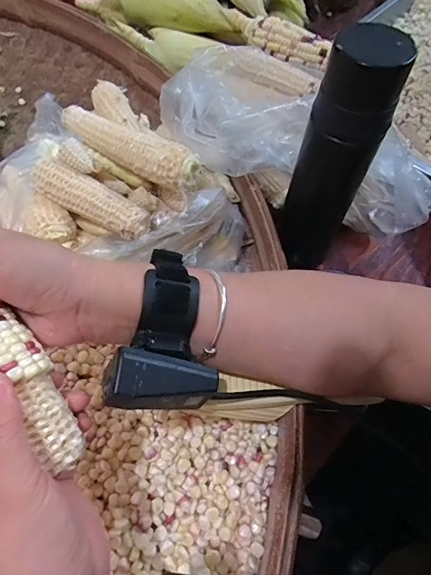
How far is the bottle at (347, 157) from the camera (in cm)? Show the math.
Edges: (383, 23), (291, 269)
True size ≈ 24.7 cm
Apparent size = √((383 - 291)² + (269 - 23)²) = 263 px
Focal length ≈ 410 px
Distance = focal length × true size / apparent size = 410 × 24.7 / 263 = 38.5 cm
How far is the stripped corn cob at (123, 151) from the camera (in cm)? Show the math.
Edges: (60, 116), (199, 174)
True size ≈ 13.7 cm
Apparent size = √((199 - 60)² + (174 - 116)²) = 151 px
Distance = focal length × true size / apparent size = 410 × 13.7 / 151 = 37.2 cm
